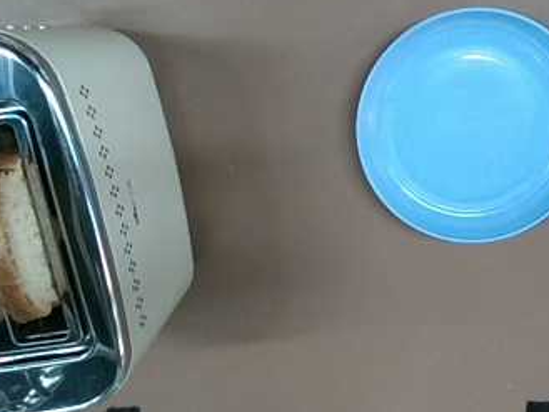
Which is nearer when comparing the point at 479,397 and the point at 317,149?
the point at 317,149

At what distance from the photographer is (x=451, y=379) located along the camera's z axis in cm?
60.8

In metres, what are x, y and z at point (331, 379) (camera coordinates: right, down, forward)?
(0.056, 0.165, 0.625)

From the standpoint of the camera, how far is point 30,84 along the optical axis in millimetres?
393

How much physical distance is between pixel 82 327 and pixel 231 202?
18.9 cm

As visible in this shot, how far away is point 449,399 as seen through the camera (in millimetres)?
614

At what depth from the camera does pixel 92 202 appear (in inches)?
16.40

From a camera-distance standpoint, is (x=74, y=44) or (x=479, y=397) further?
(x=479, y=397)

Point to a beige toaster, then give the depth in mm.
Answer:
[124,200], 456 mm

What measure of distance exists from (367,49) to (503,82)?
0.117 meters

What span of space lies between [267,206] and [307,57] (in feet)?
0.445

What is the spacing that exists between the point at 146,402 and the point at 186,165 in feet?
0.789

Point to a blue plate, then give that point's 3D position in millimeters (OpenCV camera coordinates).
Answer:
[474, 122], at (170, -71, 529)

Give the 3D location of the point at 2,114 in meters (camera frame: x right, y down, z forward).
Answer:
(-0.155, -0.054, 0.399)

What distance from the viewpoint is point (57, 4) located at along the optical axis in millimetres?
559

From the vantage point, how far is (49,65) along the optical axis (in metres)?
0.400

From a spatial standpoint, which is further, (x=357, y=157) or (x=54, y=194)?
(x=357, y=157)

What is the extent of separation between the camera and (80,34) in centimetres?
48.0

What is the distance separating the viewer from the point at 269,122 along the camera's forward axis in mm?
562
